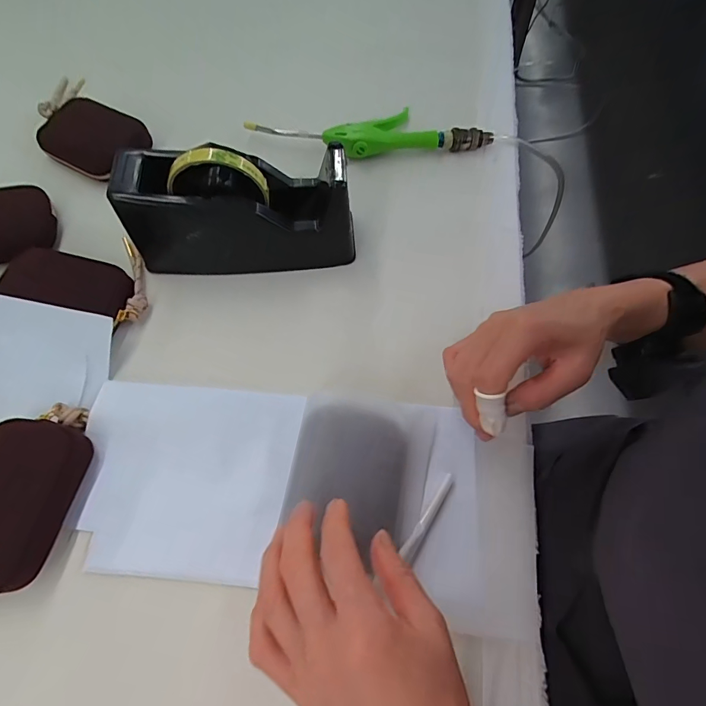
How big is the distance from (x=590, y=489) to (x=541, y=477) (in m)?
0.049

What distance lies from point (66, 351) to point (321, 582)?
0.296 meters

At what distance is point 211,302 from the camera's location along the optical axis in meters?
0.383

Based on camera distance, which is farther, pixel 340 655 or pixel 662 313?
pixel 662 313

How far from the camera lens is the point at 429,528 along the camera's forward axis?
299 mm

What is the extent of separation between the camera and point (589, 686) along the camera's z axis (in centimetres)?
29.2

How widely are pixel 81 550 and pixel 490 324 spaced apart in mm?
339

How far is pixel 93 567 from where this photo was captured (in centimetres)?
28.4

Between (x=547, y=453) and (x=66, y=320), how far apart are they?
48.6 cm

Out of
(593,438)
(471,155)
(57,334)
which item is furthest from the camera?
(471,155)

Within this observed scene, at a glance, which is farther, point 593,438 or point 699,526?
point 593,438

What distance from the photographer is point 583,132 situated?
1707 millimetres

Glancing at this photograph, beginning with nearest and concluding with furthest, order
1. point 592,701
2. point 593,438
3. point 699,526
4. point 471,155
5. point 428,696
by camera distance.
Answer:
point 428,696, point 699,526, point 592,701, point 593,438, point 471,155

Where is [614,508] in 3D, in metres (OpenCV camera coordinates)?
(0.164, 0.097, 0.251)

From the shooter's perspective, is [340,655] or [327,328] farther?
[327,328]

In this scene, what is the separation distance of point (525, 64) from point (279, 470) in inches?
83.40

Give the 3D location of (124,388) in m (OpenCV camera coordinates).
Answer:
(-0.194, 0.030, 0.339)

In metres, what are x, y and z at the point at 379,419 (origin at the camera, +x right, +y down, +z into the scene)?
(0.022, 0.054, 0.321)

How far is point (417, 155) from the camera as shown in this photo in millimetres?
456

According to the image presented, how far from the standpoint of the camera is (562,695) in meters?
0.295

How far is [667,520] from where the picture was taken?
0.713 feet

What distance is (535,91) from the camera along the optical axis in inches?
62.95

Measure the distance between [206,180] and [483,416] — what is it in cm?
29.4
